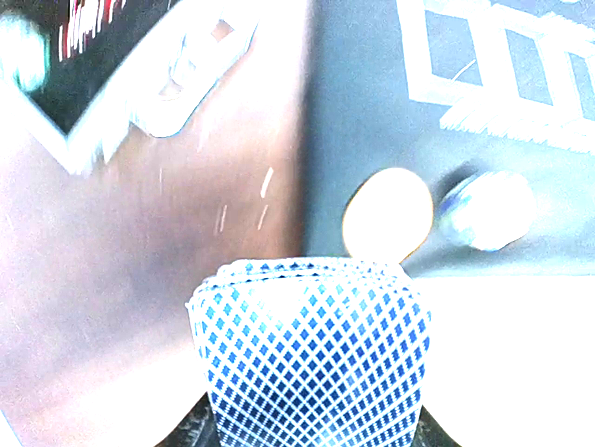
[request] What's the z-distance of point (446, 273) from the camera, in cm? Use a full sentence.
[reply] The camera is separated from point (446, 273) by 18.1 centimeters.
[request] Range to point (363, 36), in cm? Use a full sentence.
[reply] From the viewpoint of this photo, point (363, 36) is 18.1 centimeters away.
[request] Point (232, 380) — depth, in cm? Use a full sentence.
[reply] The photo places point (232, 380) at a depth of 6.2 centimeters.
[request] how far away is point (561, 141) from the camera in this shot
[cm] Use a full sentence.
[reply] The distance between the lens and point (561, 141) is 18.7 centimeters.
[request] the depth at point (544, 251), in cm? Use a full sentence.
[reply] Point (544, 251) sits 18.2 centimeters from the camera.
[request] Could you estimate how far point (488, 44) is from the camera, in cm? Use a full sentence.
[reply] Point (488, 44) is at a depth of 18.9 centimeters.
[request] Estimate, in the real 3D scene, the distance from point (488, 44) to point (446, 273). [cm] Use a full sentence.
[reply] Going straight from point (488, 44) to point (446, 273) covers 18.4 centimeters.
